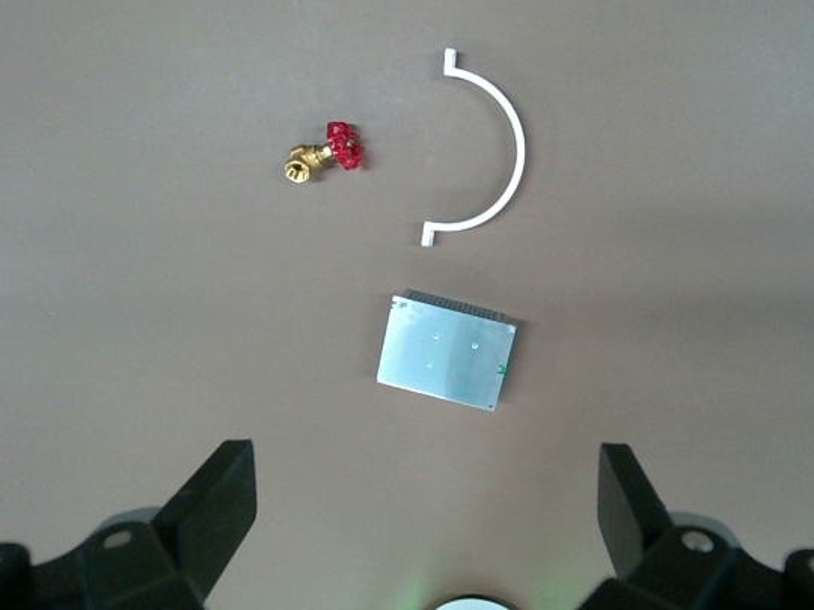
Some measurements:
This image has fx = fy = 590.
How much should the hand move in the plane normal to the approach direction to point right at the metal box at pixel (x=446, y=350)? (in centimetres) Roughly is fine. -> You'd move 1 cm left and 8 cm down.
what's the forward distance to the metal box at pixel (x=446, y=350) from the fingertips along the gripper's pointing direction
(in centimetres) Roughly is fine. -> Roughly 44 cm ahead of the tips.
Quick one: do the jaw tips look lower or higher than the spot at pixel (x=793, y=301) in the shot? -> The jaw tips are lower in the shot.
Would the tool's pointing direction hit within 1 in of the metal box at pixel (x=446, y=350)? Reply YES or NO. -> NO
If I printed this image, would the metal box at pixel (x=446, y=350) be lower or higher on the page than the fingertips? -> The metal box at pixel (x=446, y=350) is higher in the image.
